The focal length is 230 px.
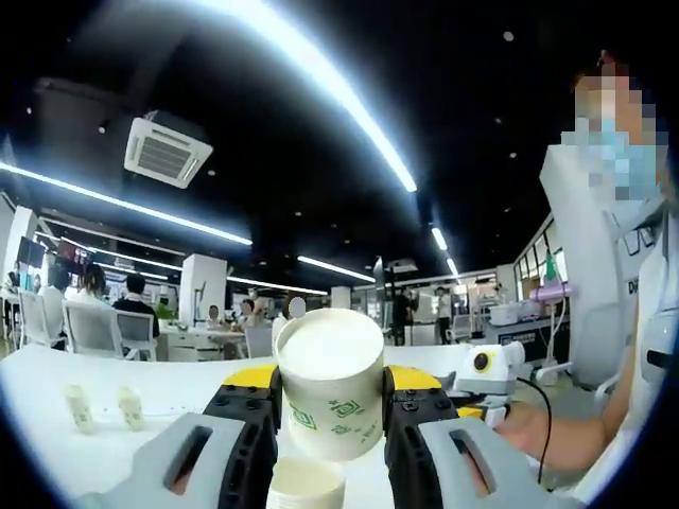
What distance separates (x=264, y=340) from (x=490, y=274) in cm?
618.1

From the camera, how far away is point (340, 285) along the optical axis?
5.904 meters

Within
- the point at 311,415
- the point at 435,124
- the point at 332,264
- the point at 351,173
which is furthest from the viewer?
the point at 332,264

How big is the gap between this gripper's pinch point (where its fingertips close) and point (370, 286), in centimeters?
562.1

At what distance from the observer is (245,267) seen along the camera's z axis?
588.0cm

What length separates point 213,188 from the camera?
2828 millimetres

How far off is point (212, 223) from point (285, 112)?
285.3 cm

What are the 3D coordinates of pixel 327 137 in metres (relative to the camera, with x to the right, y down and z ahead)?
(-0.114, -1.362, 2.118)

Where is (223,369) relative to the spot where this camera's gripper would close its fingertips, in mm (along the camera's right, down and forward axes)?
(-525, 430, 734)

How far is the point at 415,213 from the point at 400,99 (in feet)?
7.187

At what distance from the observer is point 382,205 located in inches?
132.07

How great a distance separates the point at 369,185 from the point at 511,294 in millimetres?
5574

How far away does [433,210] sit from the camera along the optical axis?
3389mm

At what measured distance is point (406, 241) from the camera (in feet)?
15.012

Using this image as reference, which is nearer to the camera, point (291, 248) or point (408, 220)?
point (408, 220)

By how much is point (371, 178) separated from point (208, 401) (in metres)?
2.876

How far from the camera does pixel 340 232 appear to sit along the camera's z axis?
4266 millimetres

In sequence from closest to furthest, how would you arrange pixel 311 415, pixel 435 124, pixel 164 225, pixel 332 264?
pixel 311 415 < pixel 435 124 < pixel 164 225 < pixel 332 264

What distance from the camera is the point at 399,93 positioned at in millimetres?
1504

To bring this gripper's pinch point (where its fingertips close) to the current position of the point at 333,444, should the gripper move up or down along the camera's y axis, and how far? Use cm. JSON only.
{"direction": "down", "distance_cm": 4.7}

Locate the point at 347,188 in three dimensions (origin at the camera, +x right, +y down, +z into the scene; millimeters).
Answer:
(131, -1070, 3000)

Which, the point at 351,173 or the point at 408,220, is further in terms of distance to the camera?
the point at 408,220

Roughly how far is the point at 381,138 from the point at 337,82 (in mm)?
734

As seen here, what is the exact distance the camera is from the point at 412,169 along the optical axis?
2506 mm

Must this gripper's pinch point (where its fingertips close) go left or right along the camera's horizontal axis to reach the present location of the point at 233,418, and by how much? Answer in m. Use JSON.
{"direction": "left", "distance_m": 0.036}

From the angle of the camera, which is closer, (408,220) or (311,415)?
(311,415)

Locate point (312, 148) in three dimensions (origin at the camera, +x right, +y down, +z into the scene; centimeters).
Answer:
(-28.9, -131.4, 229.1)
